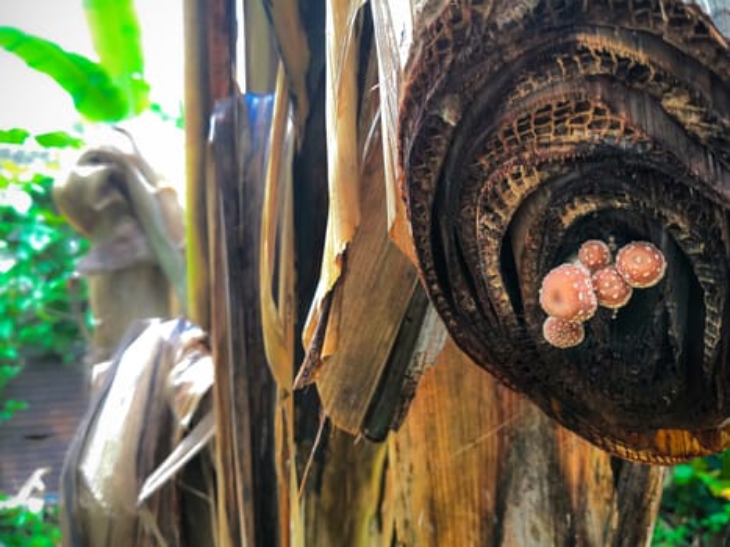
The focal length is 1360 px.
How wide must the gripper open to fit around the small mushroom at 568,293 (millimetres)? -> 20
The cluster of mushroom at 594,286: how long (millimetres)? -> 45
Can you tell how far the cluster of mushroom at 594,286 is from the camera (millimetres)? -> 450
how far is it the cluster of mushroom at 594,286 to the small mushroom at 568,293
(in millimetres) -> 10
